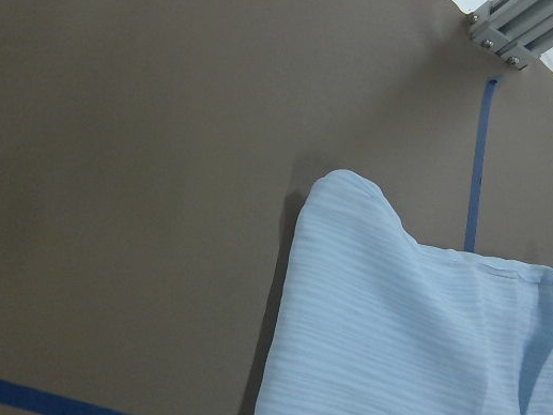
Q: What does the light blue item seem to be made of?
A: Soft fabric
Q: From the camera's point of view, is pixel <202, 18> or the aluminium post @ <543, 12> farther away? Answer in JSON.
A: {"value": "aluminium post @ <543, 12>"}
Q: So which is further, pixel <215, 16> or pixel <128, 386>? Answer in JSON.
A: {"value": "pixel <215, 16>"}
Q: what depth is pixel <94, 68> at
(Unit: cm) Answer in JSON.
A: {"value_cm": 30.3}
Q: How do pixel <356, 378> and pixel <502, 117> compare, which is closer to the camera? Answer in JSON.
A: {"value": "pixel <356, 378>"}
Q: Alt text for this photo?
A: A pale blue piece of cloth lies on a brownish-grey surface marked with strips of dark blue tape.
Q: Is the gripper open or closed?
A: No gripper fingers are clearly visible, so it's not possible to tell whether it is open or closed.
